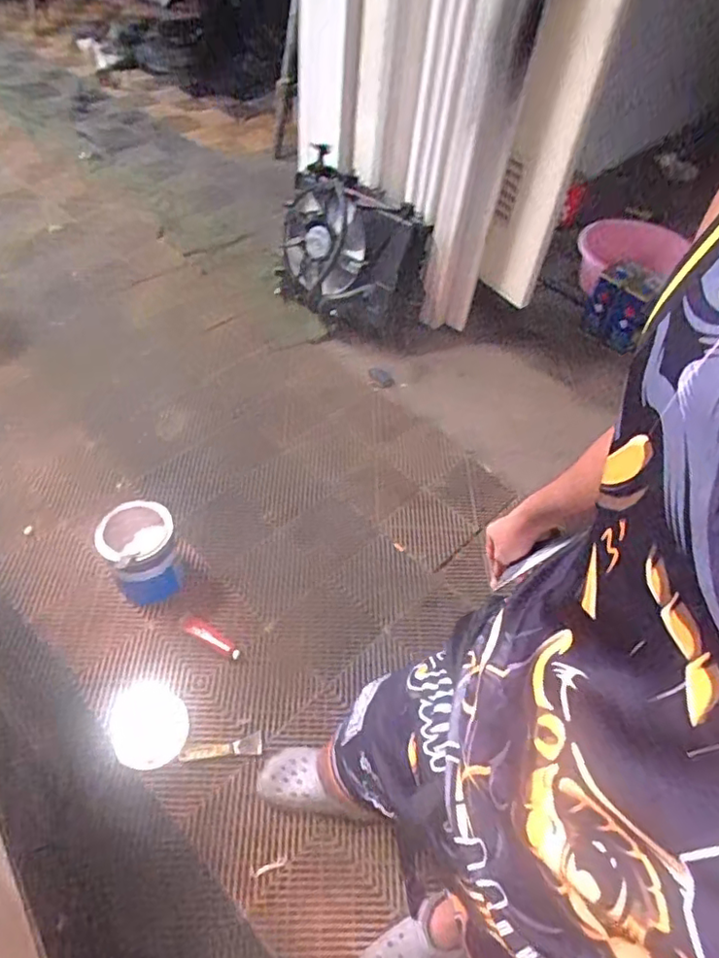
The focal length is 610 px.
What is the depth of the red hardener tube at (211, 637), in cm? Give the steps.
Opposite edges: (183, 621), (240, 656)
Actual size across the view ≈ 15.9 cm
Apparent size = √((240 - 183)² + (656 - 621)²) = 67 px
Distance = focal length × actual size / apparent size = 610 × 15.9 / 67 = 144.8 cm
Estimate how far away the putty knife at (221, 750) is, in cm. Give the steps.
Opposite edges: (180, 761), (263, 742)
Actual size across the view ≈ 18.3 cm
Apparent size = √((263 - 180)² + (761 - 742)²) = 85 px
Distance = focal length × actual size / apparent size = 610 × 18.3 / 85 = 131.3 cm
